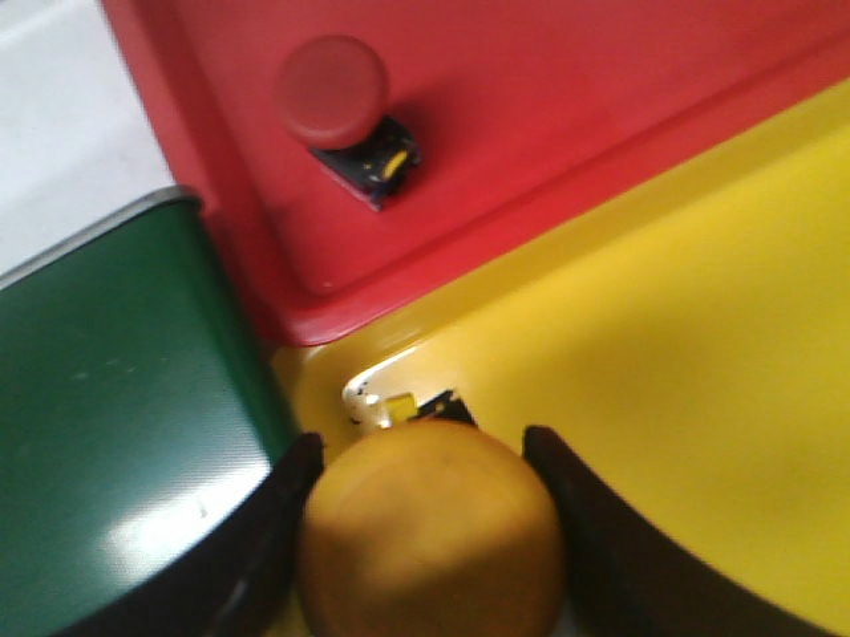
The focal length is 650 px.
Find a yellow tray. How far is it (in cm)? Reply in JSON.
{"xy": [692, 331], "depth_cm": 26.1}
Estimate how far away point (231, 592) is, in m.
0.068
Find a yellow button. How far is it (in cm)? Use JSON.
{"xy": [428, 524], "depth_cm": 8.5}
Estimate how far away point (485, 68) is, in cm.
28.4
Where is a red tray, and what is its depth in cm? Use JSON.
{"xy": [558, 92], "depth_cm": 27.9}
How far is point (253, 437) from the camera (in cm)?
20.5
